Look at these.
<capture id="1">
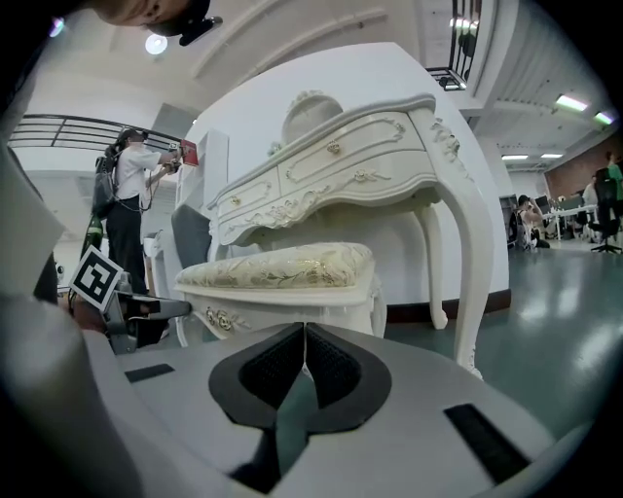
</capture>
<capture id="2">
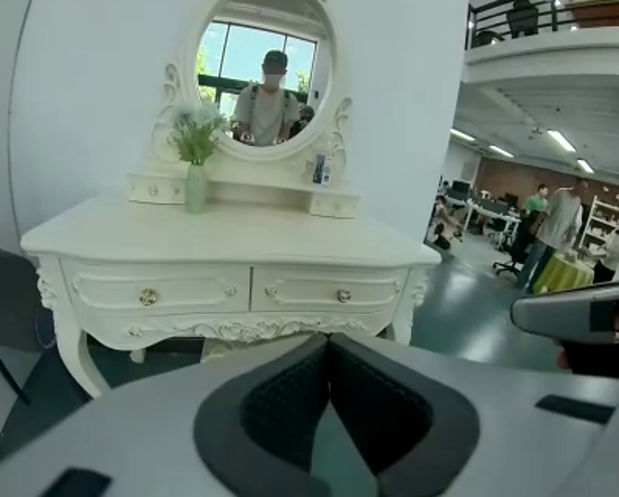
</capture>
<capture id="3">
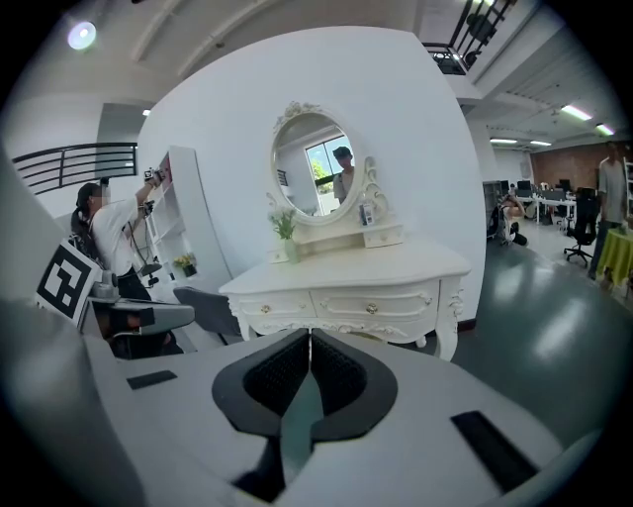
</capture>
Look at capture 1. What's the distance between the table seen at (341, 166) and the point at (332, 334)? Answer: approx. 349 millimetres
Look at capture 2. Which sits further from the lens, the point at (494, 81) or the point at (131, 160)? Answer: the point at (494, 81)
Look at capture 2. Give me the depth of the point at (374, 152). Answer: approx. 844 millimetres
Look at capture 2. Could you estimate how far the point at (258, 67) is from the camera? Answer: approx. 632 millimetres
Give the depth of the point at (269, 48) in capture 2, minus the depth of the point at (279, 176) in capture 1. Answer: 177 millimetres
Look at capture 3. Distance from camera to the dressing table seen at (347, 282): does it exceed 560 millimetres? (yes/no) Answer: no
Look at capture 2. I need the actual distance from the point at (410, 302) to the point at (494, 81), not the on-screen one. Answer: approx. 3534 millimetres
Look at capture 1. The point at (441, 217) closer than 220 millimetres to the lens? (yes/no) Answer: no
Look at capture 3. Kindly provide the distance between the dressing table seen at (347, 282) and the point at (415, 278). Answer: approx. 183 millimetres
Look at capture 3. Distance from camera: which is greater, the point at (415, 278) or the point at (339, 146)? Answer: the point at (339, 146)
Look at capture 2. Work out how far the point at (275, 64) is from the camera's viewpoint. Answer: approx. 642 millimetres
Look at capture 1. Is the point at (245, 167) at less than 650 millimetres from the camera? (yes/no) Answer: no
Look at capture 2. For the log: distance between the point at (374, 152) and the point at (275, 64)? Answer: approx. 488 millimetres
